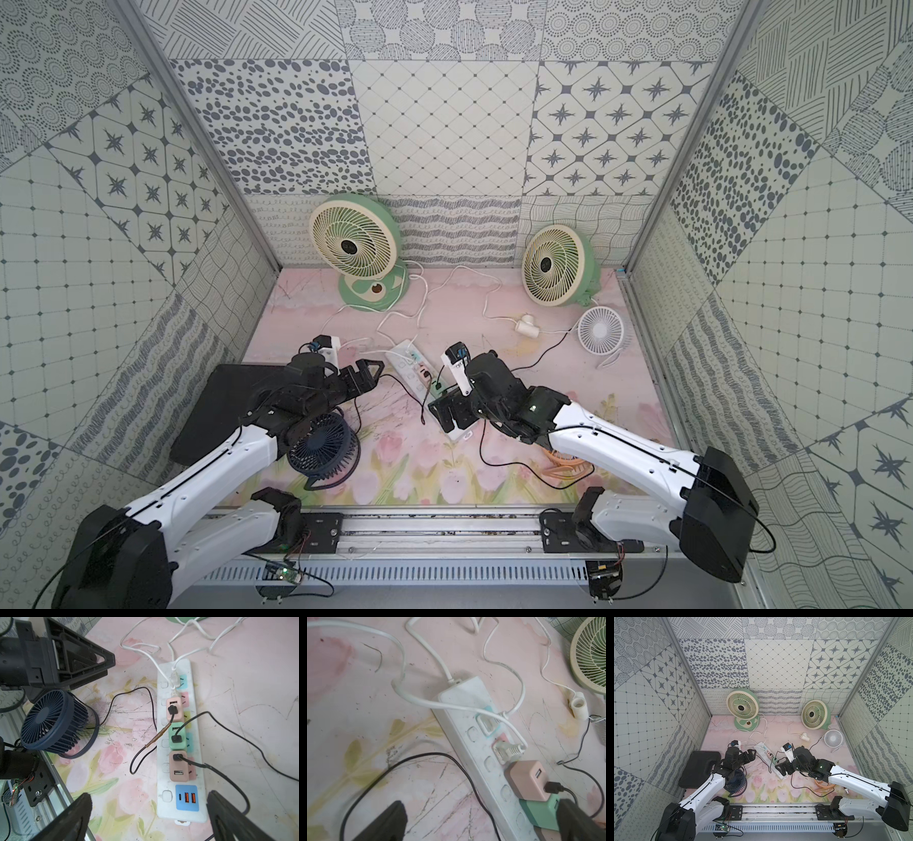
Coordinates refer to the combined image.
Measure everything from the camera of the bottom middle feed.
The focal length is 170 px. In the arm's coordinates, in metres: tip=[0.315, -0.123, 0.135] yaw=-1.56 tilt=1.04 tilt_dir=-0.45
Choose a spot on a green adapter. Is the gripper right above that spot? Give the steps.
Green adapter: pixel (540, 812)
Where the gripper would land: (415, 802)
Error right in the picture: about 0.138 m
Error up in the picture: about -0.013 m
Picture right, in the arm's axes = (cos(yaw), sin(yaw)) = (cos(-1.56), sin(-1.56)) = (0.011, -1.000)
Picture up, in the arm's axes = (-sin(yaw), cos(yaw)) = (1.000, 0.011)
Move = error right * picture right + error up * picture up = 0.138 * (0.011, -1.000) + (-0.013) * (1.000, 0.011) = (-0.011, -0.138) m
Target = tip + move = (0.315, -0.123) + (-0.011, -0.138) = (0.304, -0.261) m
Distance to move = sqrt((-0.011)^2 + (-0.138)^2) = 0.138 m
Lined up (within 0.02 m)? 0.138 >= 0.02, so no
